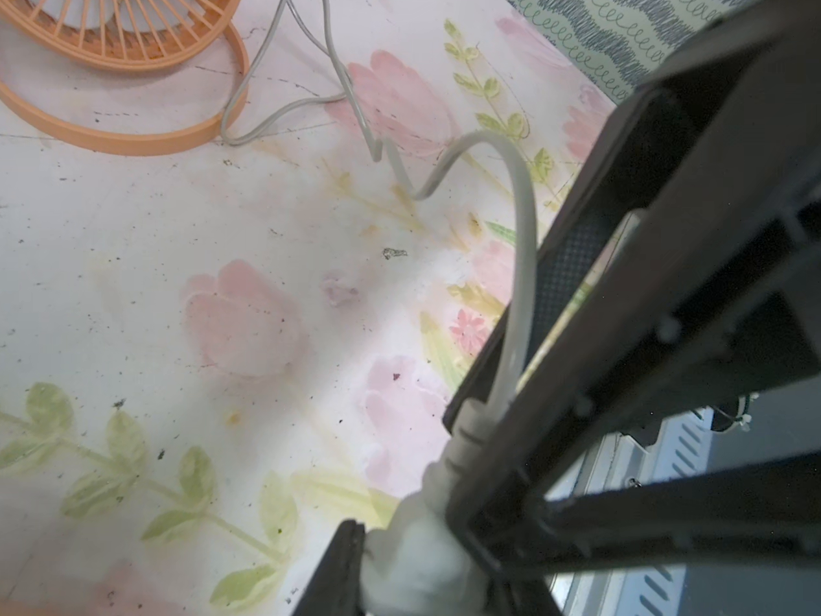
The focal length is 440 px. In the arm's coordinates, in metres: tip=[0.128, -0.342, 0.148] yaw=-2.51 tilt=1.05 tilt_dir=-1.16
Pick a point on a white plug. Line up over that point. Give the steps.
White plug: pixel (421, 573)
Going straight down, the gripper lands at: (424, 543)
Offset right in the picture: about -0.009 m
Offset up in the picture: about -0.005 m
Picture right, in the arm's axes = (cos(yaw), sin(yaw)) = (cos(-2.51), sin(-2.51)) = (-0.807, -0.590)
Picture up, in the arm's axes = (-sin(yaw), cos(yaw)) = (0.590, -0.807)
Move = offset right * picture right + offset up * picture up = -0.009 * (-0.807, -0.590) + (-0.005) * (0.590, -0.807) = (0.004, 0.009) m
New position = tip + move = (0.128, -0.342) + (0.004, 0.009) = (0.132, -0.333) m
Length of the move = sqrt(0.004^2 + 0.009^2) = 0.010 m
Lined up before moving (within 0.02 m)? 0.010 < 0.02, so yes
